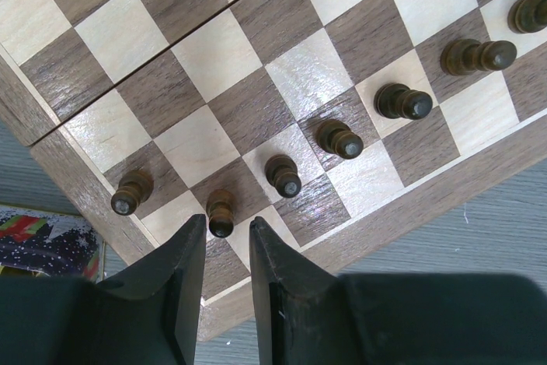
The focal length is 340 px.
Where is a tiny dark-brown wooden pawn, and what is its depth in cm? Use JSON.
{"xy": [132, 194], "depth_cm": 14.4}
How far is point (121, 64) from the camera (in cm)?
14.8
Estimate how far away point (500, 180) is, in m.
0.170
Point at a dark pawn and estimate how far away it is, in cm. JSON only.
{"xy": [470, 57], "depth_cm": 13.7}
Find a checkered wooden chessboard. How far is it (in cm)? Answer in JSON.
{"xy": [223, 102], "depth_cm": 15.4}
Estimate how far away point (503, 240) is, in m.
0.209
